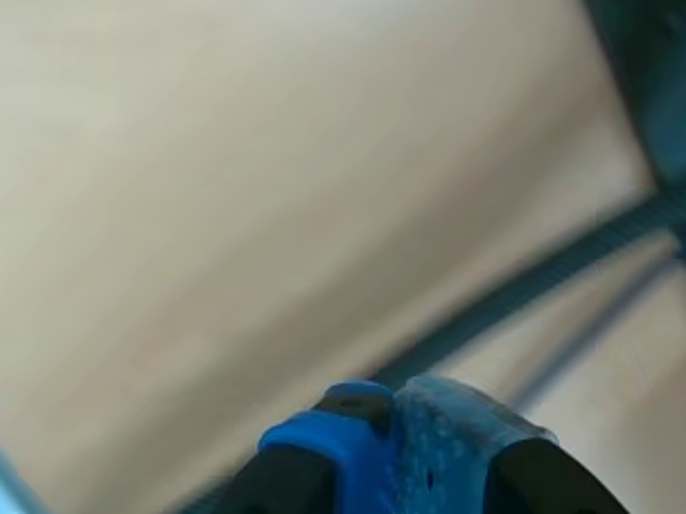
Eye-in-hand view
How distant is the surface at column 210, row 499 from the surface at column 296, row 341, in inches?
Just about 2.4 in.
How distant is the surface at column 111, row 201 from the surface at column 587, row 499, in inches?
Just about 8.6 in.
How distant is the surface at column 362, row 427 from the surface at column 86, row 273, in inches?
Just about 7.5 in.
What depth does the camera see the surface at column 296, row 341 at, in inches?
The depth is 11.8 in.
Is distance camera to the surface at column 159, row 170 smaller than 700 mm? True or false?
True.
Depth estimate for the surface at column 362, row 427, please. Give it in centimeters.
It's 11.1 cm away.
